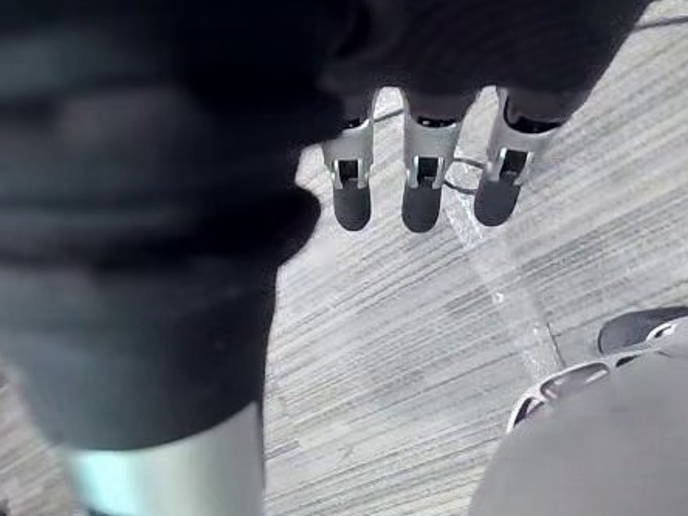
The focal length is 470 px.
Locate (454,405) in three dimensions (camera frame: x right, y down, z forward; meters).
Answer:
(0.151, 0.200, 0.622)

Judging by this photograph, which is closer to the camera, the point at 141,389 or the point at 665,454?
the point at 141,389

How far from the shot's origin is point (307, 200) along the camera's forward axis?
0.217 ft

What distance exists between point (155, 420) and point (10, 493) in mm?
1449

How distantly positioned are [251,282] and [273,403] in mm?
744

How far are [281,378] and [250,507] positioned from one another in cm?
70.4

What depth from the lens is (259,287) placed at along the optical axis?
6.3 centimetres

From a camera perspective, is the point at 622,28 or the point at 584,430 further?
the point at 584,430

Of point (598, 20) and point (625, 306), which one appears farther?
point (625, 306)

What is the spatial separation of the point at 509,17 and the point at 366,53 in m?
0.022

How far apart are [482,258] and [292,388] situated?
36.0 cm

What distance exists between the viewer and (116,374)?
0.188 feet

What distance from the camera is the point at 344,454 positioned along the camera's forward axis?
691 mm

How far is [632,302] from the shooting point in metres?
0.537

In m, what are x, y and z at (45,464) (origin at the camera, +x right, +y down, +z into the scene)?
(-0.686, 0.474, 1.047)

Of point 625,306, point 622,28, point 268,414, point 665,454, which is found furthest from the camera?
point 268,414

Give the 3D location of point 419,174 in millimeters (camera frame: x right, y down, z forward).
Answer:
(27, -29, 170)

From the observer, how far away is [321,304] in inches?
28.73

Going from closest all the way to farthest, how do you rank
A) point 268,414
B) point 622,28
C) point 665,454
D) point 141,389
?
point 141,389
point 622,28
point 665,454
point 268,414

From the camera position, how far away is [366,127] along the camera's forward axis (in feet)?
0.483

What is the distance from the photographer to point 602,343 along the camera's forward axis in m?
0.544

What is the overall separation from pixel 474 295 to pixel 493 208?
0.469 meters

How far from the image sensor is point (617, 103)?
0.565 metres
